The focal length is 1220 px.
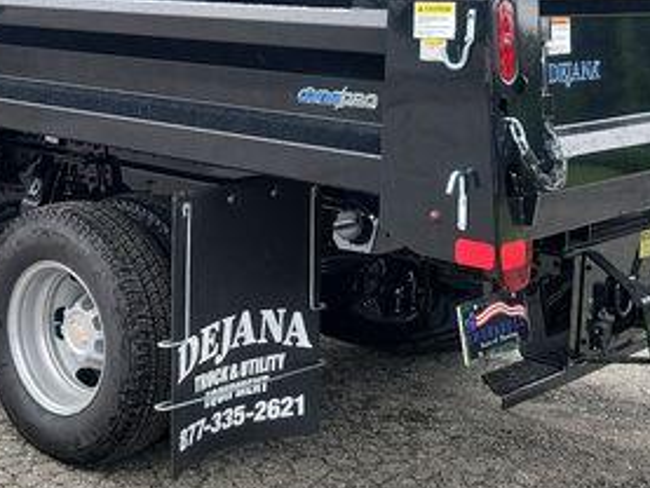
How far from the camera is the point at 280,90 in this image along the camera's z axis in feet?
10.3

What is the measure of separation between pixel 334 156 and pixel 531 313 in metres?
0.96

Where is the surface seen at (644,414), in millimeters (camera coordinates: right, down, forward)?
(1173, 622, 4749)

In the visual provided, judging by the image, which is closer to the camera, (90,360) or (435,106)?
(435,106)

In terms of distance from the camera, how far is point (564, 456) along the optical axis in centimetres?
428

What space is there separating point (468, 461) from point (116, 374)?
1.29 metres

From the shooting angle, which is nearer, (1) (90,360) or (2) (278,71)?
(2) (278,71)

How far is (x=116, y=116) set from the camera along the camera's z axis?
11.6 ft

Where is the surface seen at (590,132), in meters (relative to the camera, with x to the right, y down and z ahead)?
(0.67, -0.29, 3.19)

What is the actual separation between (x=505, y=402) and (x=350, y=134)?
3.34 feet

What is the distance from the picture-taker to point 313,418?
12.8 feet

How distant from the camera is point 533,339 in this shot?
147 inches

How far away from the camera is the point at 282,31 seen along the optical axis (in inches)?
121

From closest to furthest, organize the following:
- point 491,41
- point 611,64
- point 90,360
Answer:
point 491,41
point 611,64
point 90,360

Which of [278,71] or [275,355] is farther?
[275,355]

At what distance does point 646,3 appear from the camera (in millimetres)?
3412

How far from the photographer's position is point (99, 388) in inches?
145

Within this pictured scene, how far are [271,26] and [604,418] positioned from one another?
2.28 metres

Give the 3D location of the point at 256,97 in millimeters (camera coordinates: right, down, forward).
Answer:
(-179, -387, 3200)

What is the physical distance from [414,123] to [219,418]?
125 cm

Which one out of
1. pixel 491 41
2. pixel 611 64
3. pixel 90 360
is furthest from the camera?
pixel 90 360

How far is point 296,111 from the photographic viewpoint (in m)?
3.13

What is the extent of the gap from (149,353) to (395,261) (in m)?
1.05
